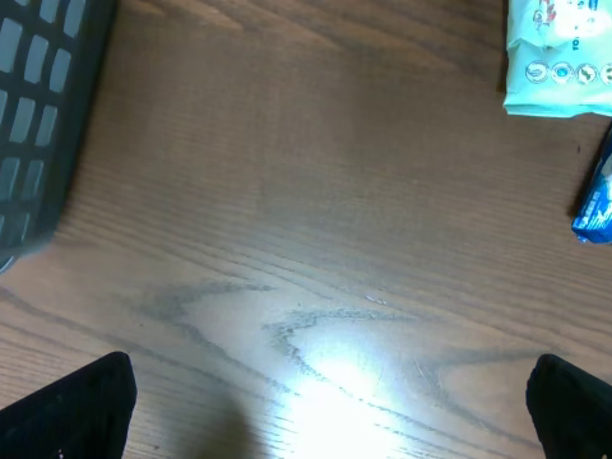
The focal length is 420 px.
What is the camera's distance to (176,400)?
0.327 m

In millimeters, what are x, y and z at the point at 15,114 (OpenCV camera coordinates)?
(-164, -66, 242)

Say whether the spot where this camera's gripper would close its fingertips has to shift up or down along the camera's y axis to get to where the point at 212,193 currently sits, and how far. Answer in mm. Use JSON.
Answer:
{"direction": "up", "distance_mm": 61}

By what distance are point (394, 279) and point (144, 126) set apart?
0.219 m

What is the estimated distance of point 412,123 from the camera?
0.962 feet

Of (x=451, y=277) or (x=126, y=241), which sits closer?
(x=451, y=277)

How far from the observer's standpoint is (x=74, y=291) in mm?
331

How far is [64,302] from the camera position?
33.3cm

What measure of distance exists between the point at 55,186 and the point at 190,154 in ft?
0.323

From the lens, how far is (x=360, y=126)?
298mm

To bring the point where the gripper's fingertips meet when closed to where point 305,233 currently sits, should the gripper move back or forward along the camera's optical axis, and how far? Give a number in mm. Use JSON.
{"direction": "forward", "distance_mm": 212}

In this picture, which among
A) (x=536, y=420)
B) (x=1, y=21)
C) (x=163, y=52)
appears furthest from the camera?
(x=163, y=52)

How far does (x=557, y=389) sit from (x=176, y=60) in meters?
0.314

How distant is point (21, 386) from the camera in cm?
34.2

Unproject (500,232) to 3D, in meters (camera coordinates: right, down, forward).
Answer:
(0.140, 0.002, 0.290)

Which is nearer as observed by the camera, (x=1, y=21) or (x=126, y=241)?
(x=1, y=21)

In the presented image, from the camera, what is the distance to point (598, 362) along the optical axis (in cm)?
28.7

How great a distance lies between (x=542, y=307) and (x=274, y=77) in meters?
0.257

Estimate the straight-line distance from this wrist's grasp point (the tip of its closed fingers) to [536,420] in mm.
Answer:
49

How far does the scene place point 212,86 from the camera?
1.013ft

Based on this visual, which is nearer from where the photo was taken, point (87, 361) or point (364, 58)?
point (364, 58)

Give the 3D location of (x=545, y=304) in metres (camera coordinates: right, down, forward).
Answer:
(0.173, 0.054, 0.289)

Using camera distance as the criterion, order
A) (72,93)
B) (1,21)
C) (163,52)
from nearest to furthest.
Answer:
1. (1,21)
2. (72,93)
3. (163,52)

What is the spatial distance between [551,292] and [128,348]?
32.2 cm

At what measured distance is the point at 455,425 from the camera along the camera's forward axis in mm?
302

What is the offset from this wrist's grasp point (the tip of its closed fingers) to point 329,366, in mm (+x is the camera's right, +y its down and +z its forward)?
(14, 69, 216)

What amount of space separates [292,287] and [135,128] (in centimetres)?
16.8
